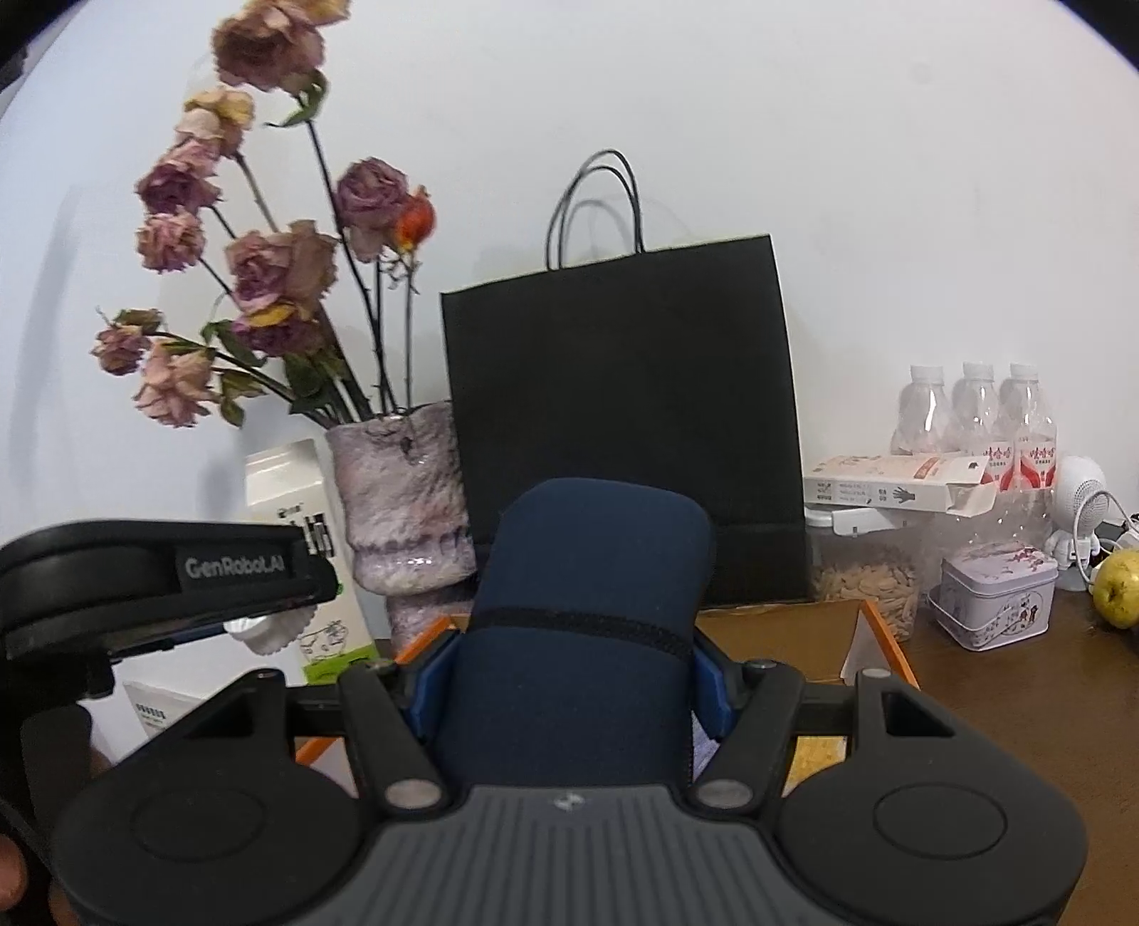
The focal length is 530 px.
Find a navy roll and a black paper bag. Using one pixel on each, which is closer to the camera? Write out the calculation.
Navy roll: pixel (571, 677), depth ≈ 10.6 cm
Black paper bag: pixel (642, 367), depth ≈ 35.4 cm
Comparison: 10.6 < 35.4
Closer to the camera: navy roll
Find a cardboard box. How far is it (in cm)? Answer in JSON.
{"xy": [927, 480], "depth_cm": 30.9}
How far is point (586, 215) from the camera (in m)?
0.433
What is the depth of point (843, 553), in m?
0.375
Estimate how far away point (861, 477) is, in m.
0.349
